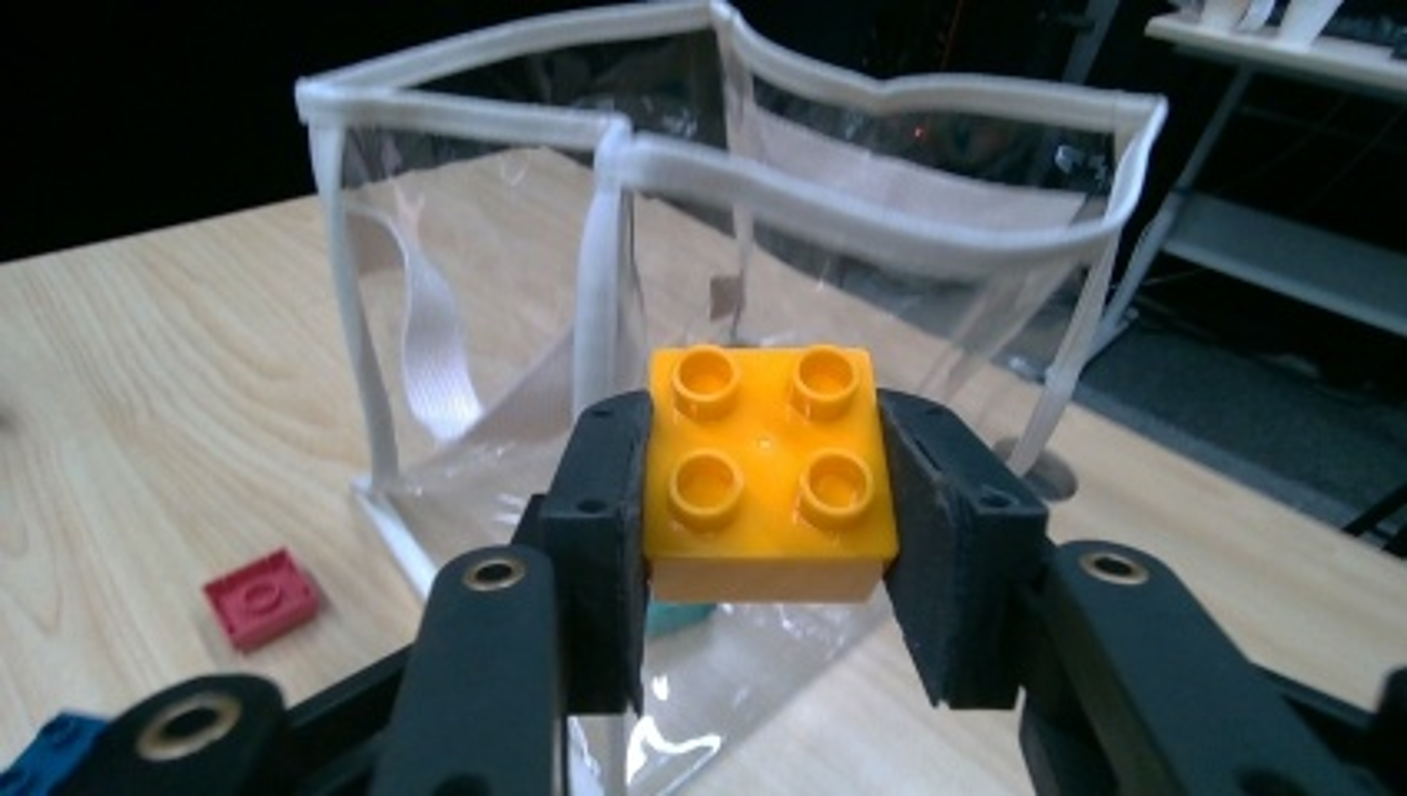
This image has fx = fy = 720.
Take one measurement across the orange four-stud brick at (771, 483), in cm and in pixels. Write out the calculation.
Real span: about 3.8 cm
Opposite edges: (771, 349), (771, 601)
Span in pixels = 601 - 349 = 252 px
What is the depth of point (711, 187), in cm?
15.9
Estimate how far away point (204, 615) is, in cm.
28.1
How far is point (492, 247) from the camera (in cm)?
27.8
